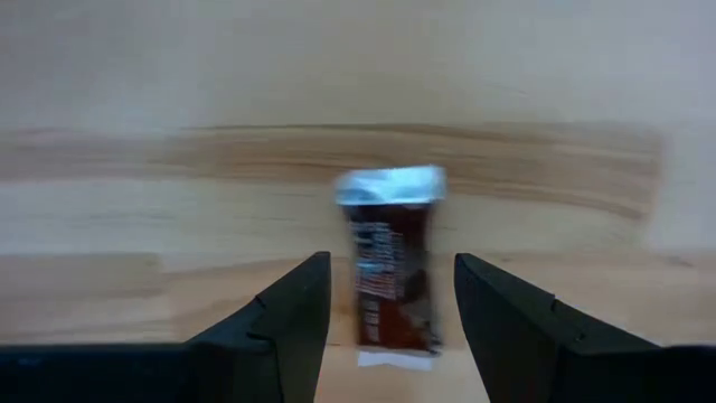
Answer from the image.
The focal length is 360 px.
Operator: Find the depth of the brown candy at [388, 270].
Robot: 4.6 in
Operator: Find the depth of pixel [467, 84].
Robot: 4.1 in
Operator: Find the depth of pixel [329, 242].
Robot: 4.9 in
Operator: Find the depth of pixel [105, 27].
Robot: 4.0 in
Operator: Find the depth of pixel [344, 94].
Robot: 4.2 in
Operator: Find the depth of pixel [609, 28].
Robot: 3.9 in
